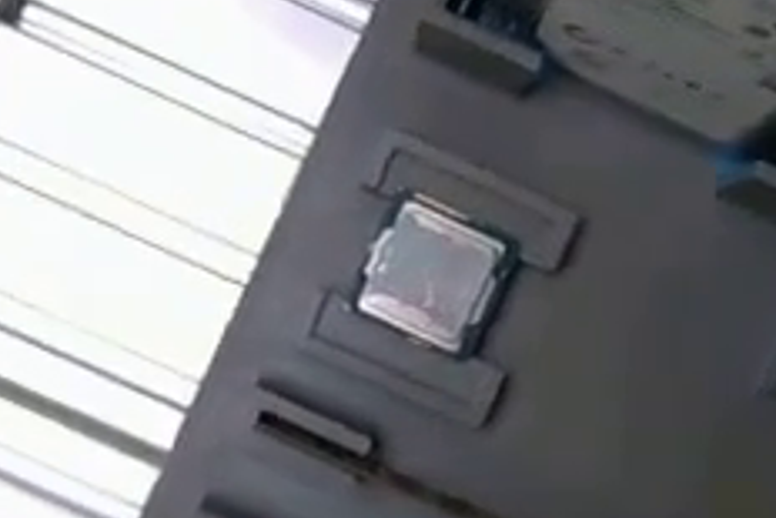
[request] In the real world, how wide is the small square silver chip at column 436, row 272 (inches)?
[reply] 1.4
